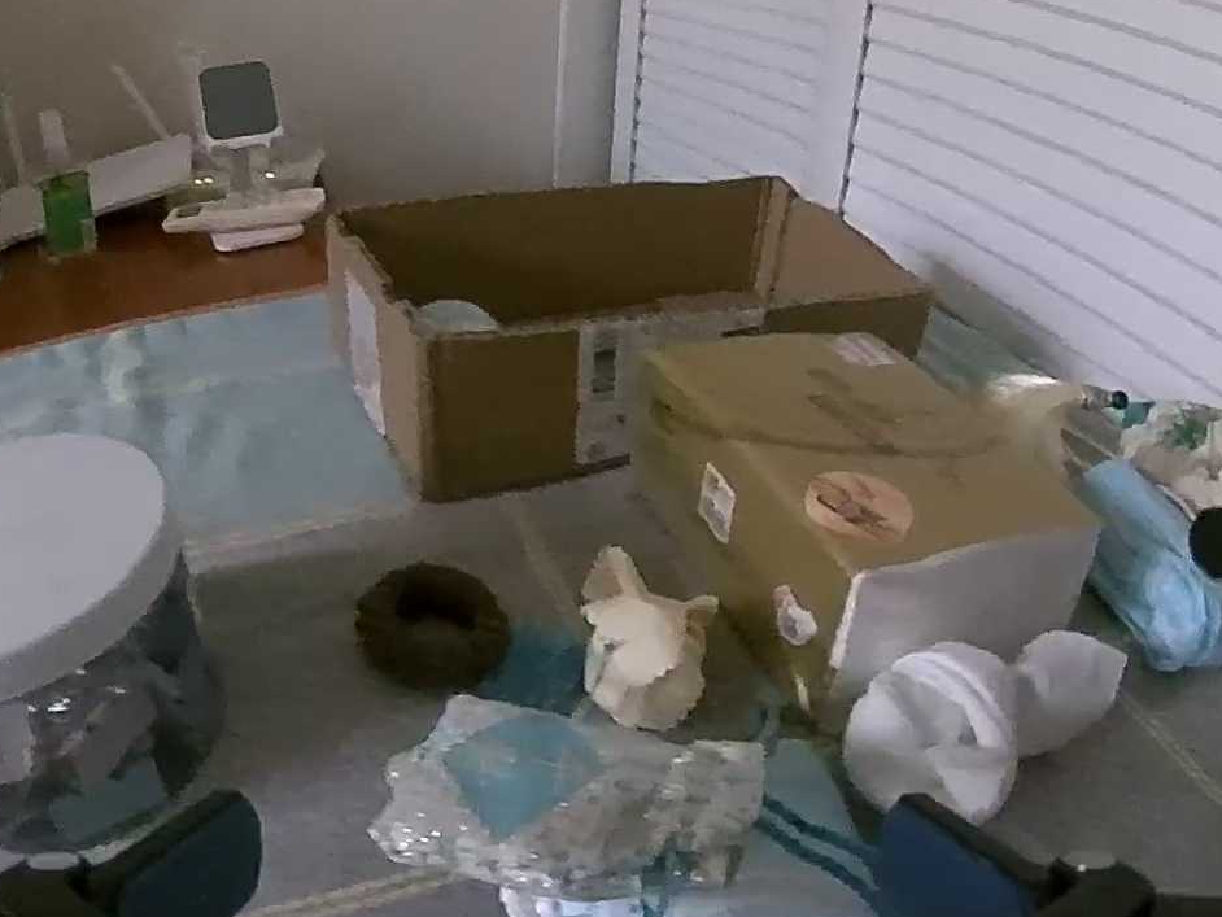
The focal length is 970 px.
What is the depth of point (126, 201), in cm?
75.9
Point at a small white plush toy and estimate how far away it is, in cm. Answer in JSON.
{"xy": [644, 671], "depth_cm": 24.2}
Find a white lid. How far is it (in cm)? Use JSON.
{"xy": [9, 564], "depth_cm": 20.5}
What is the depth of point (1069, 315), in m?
0.46
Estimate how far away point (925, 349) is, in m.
0.47
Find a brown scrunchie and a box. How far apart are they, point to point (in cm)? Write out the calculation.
Brown scrunchie: at (435, 629), depth ≈ 28.9 cm
Box: at (585, 278), depth ≈ 45.6 cm
Difference in the image plane ≈ 16.8 cm
Depth difference = 45.6 − 28.9 = 16.7 cm
Total distance = √(difference in the image plane² + depth difference²) = √(16.8² + 16.7²) = 23.7 cm
